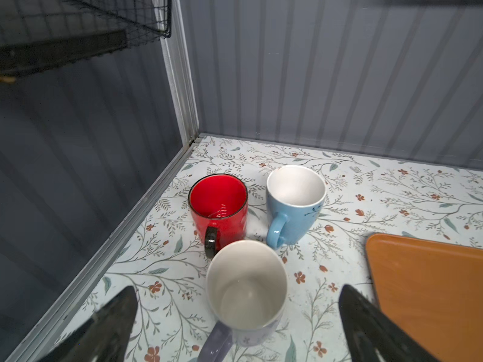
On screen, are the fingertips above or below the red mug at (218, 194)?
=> Below
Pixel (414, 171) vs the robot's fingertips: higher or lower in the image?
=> Higher
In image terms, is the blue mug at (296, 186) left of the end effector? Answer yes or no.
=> No
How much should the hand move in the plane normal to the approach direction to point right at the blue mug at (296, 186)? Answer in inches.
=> 3.8 in right, 2.6 in down
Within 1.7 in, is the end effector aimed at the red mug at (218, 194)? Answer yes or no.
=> No
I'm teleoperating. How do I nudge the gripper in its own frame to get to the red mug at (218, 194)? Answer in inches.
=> 1.3 in left, 3.5 in down, 9.4 in forward
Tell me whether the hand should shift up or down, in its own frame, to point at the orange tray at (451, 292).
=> Down
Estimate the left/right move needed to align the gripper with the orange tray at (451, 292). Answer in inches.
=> 11.3 in right
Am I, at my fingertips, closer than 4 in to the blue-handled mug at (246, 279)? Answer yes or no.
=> No
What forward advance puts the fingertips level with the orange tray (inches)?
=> 4.6 in
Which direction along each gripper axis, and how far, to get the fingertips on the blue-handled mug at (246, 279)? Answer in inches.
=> 0.5 in right, 6.4 in down, 5.5 in forward
